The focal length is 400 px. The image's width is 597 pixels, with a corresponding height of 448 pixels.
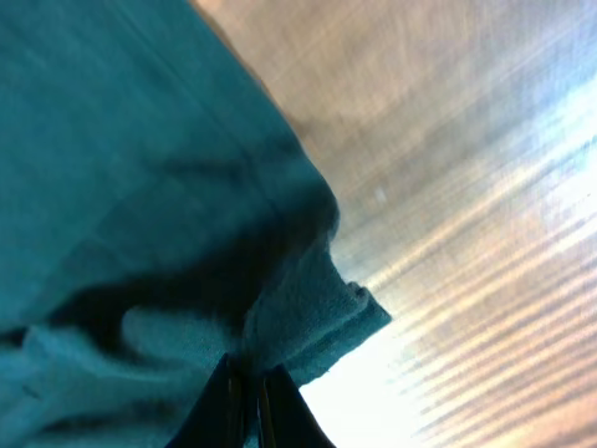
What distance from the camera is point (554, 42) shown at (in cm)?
14.2

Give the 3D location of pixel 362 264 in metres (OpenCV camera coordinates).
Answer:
(0.027, 0.017, 0.176)

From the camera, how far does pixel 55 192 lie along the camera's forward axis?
0.551ft

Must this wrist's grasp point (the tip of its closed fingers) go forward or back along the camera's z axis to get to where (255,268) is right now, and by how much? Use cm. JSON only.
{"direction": "forward", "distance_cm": 8.8}

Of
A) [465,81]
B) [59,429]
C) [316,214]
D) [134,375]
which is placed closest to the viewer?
[465,81]

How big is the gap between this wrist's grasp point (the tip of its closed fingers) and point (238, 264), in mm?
91

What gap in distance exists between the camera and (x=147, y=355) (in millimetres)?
194

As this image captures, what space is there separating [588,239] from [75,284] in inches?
8.82

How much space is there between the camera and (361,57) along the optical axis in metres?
0.146

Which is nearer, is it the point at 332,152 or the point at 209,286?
the point at 332,152

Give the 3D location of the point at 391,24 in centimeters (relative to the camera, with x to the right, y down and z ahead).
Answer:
(3.2, -6.9, 14.2)

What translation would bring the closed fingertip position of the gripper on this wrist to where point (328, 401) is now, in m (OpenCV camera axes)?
(0.025, 0.055, 0.111)

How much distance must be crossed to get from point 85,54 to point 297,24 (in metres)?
0.080

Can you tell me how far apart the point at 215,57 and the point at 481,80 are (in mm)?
95

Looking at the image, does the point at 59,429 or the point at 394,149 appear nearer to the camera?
the point at 394,149

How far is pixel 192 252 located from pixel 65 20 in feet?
0.340

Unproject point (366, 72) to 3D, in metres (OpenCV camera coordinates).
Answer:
(0.024, -0.054, 0.148)

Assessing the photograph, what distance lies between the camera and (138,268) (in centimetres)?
18.5

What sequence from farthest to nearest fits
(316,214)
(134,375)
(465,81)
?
(134,375) > (316,214) > (465,81)

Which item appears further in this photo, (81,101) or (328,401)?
(328,401)

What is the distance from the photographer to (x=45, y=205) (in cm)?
17.1

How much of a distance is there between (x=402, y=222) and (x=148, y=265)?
0.115 metres

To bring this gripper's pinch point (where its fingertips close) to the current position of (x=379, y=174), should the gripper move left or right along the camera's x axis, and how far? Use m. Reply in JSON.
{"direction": "right", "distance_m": 0.041}

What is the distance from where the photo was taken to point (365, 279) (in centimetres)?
17.9

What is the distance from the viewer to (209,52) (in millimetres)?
145

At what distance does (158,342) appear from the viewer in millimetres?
191

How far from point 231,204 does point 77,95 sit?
0.075 metres
